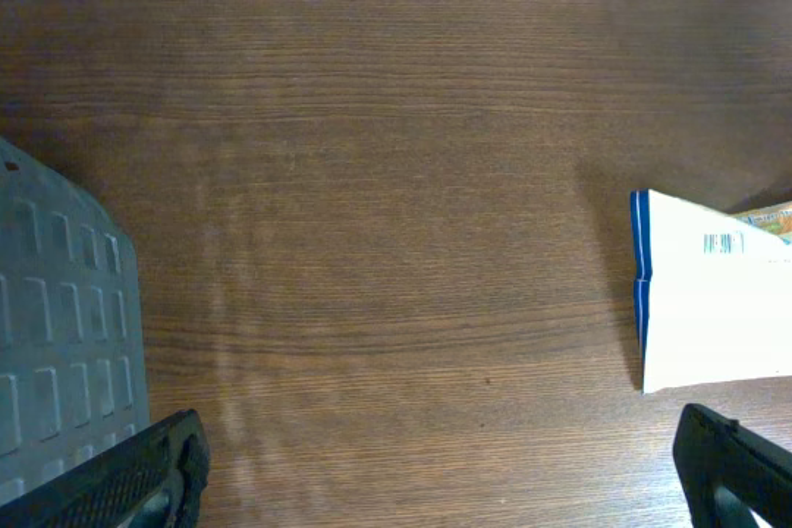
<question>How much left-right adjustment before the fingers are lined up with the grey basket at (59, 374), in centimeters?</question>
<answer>left by 17.4 cm</answer>
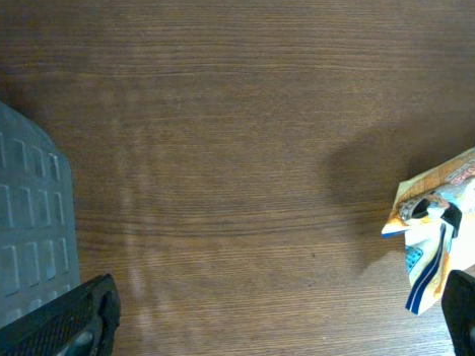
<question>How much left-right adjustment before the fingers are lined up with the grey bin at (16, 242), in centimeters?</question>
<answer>left by 17.3 cm</answer>
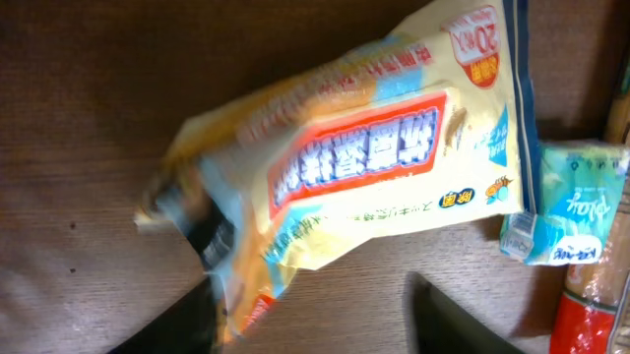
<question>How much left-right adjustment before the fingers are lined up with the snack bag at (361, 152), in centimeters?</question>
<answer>right by 2.1 cm</answer>
